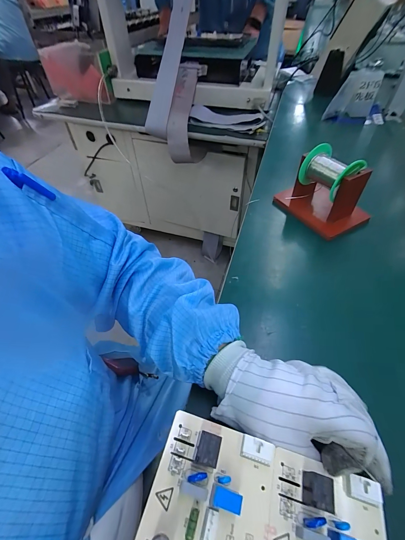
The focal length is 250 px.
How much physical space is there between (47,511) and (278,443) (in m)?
0.160

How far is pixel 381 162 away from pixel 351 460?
0.924 meters

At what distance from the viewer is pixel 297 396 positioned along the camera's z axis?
0.200 metres

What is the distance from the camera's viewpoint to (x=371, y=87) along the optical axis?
0.686m

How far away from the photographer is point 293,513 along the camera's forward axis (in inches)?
6.90

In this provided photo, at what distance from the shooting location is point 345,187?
37.7 centimetres

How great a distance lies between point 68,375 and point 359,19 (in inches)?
42.74

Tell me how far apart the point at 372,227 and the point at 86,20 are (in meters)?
1.394

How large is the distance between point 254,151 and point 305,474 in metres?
0.949

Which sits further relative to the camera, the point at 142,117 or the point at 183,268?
the point at 142,117

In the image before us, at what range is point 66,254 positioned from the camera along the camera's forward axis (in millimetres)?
221

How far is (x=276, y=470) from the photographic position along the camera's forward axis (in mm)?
189

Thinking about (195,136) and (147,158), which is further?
(147,158)

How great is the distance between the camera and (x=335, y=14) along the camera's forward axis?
1013 millimetres

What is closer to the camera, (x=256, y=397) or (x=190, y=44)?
(x=256, y=397)

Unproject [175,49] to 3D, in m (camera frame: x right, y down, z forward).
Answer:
(-0.094, -0.775, 0.890)

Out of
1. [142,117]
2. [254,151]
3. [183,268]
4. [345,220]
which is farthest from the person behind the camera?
[142,117]

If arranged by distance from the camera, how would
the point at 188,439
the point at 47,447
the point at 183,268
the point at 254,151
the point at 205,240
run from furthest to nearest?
the point at 205,240 > the point at 254,151 > the point at 183,268 > the point at 188,439 > the point at 47,447

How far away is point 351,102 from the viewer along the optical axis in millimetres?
715

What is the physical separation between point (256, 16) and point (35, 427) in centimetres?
151.2

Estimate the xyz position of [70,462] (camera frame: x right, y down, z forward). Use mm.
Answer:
(-89, 129, 170)

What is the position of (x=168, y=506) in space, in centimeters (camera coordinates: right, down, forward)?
(-2.3, 15.7, 16.9)

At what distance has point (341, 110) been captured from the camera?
73.2cm
